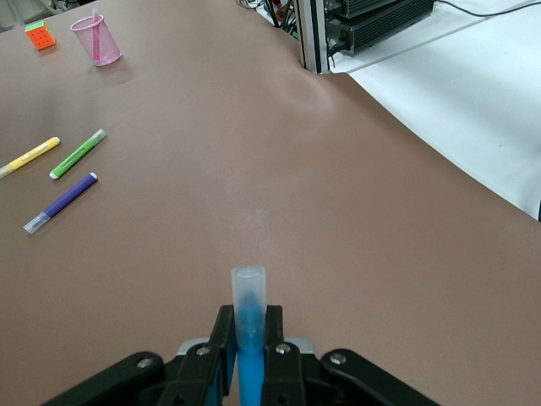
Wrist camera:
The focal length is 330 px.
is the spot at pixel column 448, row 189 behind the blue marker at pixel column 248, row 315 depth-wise Yes.
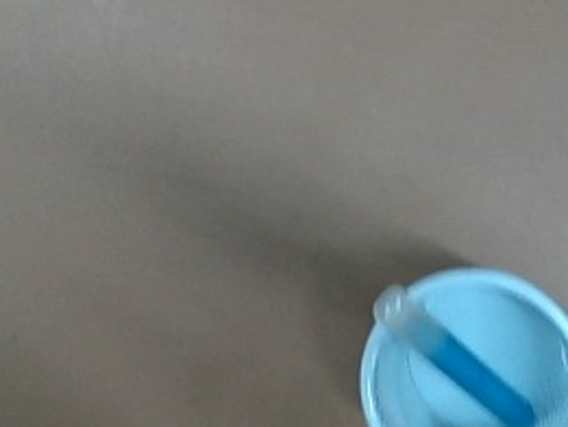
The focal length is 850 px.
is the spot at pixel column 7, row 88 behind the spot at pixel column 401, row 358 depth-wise Yes.
